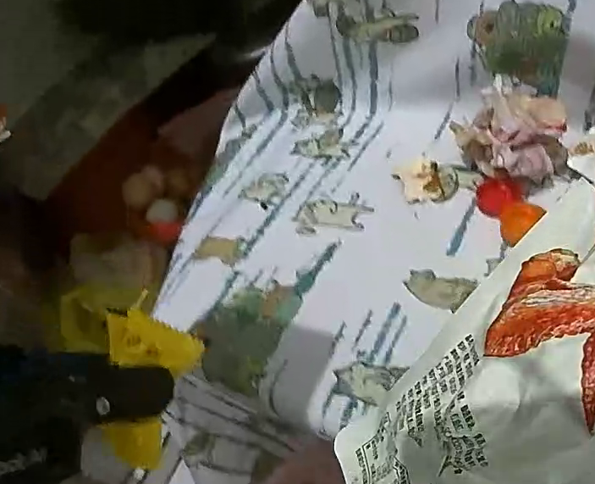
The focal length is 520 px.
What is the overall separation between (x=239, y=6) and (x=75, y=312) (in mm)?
380

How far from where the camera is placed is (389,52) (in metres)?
0.37

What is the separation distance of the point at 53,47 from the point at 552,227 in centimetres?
84.9

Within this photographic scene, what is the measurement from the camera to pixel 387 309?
0.932ft

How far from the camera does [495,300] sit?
13.2cm

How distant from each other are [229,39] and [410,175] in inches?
15.92

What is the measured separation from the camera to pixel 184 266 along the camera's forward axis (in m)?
0.36

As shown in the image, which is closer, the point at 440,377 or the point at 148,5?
the point at 440,377

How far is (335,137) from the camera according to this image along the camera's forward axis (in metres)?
0.41

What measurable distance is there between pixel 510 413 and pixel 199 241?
0.30 metres

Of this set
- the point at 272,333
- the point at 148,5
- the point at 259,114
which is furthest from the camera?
the point at 148,5

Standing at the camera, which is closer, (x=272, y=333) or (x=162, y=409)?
(x=162, y=409)

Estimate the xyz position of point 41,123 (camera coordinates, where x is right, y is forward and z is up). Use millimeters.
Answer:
(-371, 671, 186)

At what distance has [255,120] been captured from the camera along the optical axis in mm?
458

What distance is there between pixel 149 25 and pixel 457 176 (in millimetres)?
550

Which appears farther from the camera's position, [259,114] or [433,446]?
[259,114]

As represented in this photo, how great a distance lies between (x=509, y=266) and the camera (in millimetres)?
136

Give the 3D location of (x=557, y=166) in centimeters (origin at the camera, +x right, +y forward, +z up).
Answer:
(16.3, 30.7, 5.6)

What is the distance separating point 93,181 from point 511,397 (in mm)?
568

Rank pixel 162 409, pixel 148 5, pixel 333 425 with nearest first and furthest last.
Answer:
pixel 162 409 → pixel 333 425 → pixel 148 5

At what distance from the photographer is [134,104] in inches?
23.10

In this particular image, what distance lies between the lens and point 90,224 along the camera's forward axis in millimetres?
616

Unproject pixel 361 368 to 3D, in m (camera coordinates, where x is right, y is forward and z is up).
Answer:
(0.033, 0.264, -0.066)
